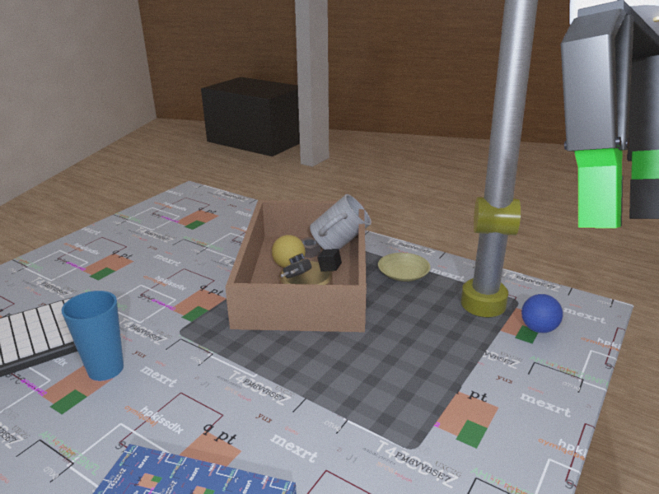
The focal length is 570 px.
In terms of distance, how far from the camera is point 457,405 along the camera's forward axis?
0.706m

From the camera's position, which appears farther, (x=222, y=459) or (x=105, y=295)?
(x=105, y=295)

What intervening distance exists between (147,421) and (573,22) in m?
0.620

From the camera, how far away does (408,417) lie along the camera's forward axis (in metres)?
0.689

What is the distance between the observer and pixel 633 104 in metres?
0.373

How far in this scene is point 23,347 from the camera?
786 mm

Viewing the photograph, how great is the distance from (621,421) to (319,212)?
1242 millimetres

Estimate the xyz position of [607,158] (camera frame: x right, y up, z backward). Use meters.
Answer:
(0.136, 0.043, -0.279)

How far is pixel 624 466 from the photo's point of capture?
155.7 cm

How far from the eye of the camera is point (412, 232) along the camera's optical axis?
9.128ft

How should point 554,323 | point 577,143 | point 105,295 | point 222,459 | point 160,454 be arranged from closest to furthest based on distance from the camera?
point 577,143 → point 160,454 → point 222,459 → point 105,295 → point 554,323

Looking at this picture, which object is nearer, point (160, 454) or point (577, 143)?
point (577, 143)

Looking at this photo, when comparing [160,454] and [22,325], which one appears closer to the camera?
[160,454]

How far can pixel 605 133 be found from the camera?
268 mm

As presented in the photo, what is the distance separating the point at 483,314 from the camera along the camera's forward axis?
33.81 inches

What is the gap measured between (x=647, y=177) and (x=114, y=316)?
609mm

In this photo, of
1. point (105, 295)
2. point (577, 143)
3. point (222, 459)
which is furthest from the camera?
point (105, 295)

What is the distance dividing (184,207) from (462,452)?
0.807 meters

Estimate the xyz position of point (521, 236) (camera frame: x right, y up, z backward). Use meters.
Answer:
(0.926, 0.050, -2.735)

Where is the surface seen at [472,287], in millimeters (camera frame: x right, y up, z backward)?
(220, -63, -874)

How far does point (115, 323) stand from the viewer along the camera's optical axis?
2.384ft

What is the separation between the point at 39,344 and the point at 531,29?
781 millimetres

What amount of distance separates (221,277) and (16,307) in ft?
1.057
